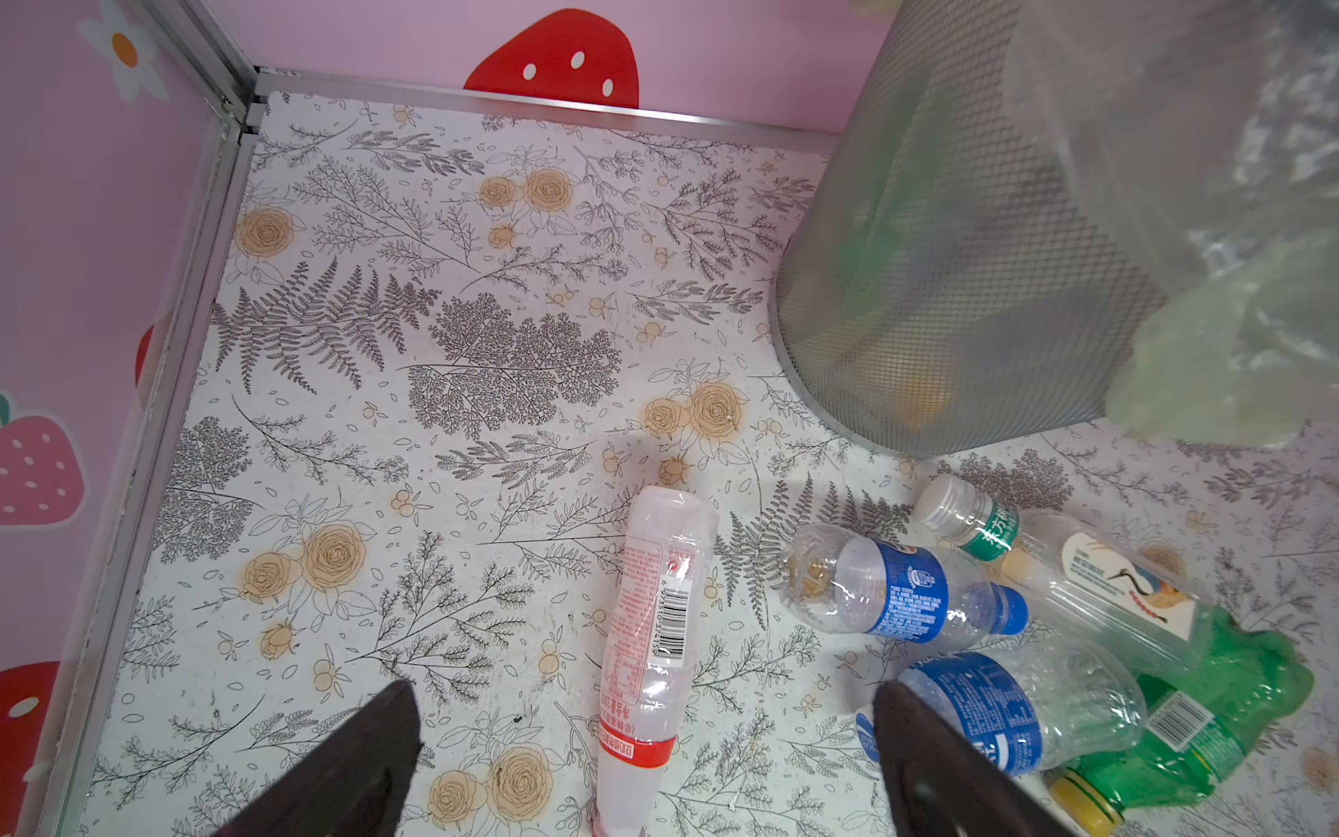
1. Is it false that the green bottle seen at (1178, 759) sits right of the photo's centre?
no
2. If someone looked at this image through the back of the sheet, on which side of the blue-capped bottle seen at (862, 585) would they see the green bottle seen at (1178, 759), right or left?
left
